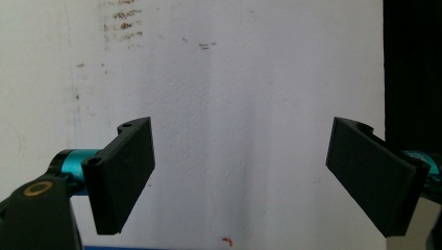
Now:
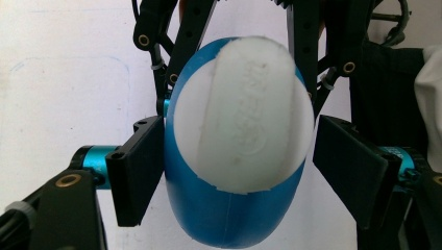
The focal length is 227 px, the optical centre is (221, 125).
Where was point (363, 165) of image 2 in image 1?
on the gripper
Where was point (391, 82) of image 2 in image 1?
out of view
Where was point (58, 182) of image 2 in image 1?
on the gripper
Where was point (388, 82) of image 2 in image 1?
out of view
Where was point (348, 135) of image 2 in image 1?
on the gripper
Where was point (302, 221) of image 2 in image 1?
[307, 72]
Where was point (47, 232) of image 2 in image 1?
on the gripper
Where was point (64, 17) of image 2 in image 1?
out of view
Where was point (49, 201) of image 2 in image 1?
on the gripper
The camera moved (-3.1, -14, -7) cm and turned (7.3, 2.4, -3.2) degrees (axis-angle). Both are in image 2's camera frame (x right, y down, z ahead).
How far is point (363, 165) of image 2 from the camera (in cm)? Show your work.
Same point in image 1: it moves with the camera, so can't triangulate
Depth ≈ 7.2 cm
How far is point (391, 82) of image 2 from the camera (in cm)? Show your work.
Same point in image 1: out of view, so can't triangulate
Depth ≈ 37.7 cm
